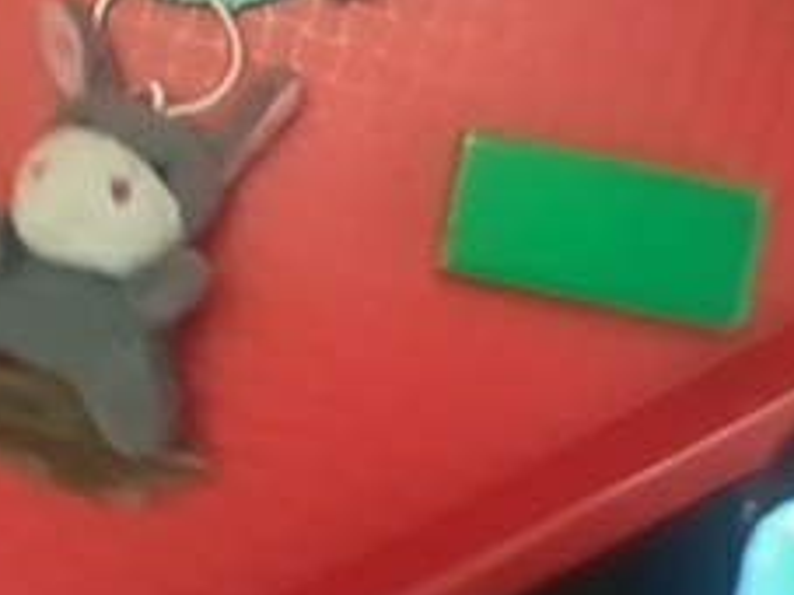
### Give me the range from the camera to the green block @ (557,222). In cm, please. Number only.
22.7

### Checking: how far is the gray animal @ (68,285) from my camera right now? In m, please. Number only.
0.214

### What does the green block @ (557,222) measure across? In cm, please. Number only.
2.8

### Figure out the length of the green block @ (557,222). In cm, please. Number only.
6.0

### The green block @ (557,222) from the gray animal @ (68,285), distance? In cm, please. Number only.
9.5

